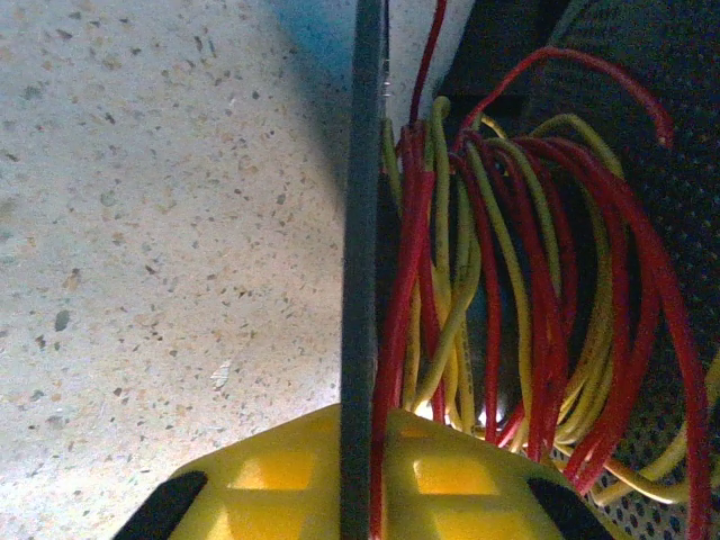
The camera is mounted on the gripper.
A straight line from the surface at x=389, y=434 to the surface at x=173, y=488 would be 3 centimeters long.
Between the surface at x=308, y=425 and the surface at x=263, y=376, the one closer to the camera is the surface at x=308, y=425.
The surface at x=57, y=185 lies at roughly 11 centimeters from the camera.
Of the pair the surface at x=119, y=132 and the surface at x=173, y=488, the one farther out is the surface at x=119, y=132.
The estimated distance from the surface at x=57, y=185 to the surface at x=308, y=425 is 8 centimeters.
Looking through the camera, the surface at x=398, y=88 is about 23 centimeters away.
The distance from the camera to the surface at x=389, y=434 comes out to 8 centimeters.
